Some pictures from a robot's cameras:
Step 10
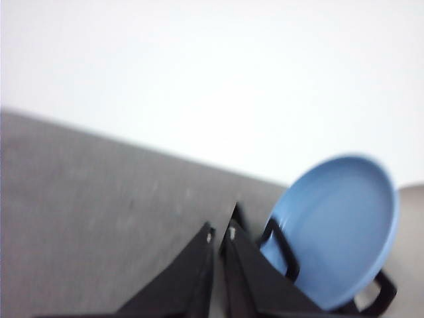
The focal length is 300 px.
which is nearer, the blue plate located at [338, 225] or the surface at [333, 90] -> the blue plate located at [338, 225]
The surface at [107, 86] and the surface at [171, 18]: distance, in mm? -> 210 millimeters
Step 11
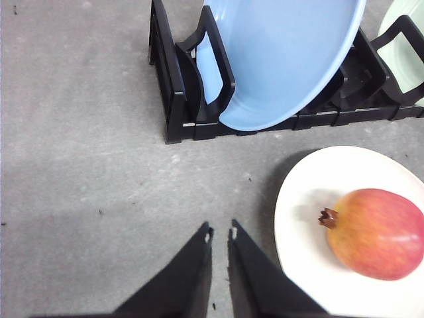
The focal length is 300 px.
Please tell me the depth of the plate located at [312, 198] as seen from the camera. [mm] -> 326 millimeters
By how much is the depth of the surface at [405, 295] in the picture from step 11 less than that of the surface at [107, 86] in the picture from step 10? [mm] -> 395 millimeters
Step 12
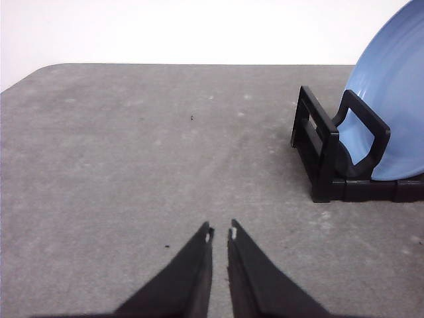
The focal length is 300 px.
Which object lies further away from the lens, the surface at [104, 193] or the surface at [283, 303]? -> the surface at [104, 193]
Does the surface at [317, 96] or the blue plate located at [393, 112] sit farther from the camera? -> the surface at [317, 96]
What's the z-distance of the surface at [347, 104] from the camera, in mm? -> 356 millimeters
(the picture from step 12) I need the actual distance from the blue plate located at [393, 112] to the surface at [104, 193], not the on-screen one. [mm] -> 327 millimeters
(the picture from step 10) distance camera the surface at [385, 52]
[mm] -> 692 millimeters
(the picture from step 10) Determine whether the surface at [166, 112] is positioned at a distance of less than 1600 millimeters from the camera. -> yes
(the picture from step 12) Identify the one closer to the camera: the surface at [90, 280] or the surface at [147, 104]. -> the surface at [90, 280]
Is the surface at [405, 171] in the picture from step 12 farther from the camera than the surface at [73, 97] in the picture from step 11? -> no
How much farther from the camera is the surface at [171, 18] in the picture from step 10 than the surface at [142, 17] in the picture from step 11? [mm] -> 253 millimeters
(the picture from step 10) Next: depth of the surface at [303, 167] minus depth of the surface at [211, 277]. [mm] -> 686 millimeters
